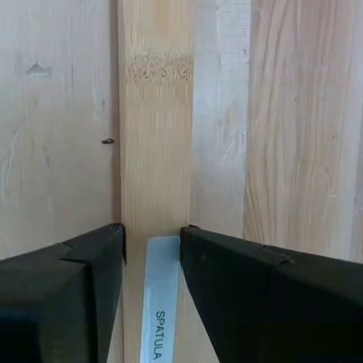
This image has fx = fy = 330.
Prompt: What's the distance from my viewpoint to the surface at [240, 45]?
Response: 0.110 m.

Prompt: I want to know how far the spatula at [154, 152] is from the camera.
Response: 0.101 m.

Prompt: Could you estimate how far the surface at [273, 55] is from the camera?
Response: 0.114 m.

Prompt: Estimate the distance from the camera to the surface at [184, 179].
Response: 0.105 m.

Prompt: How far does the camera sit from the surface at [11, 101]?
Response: 0.093 m.

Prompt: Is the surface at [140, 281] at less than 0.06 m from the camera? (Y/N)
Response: N.

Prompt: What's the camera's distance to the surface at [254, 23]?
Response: 0.111 m.

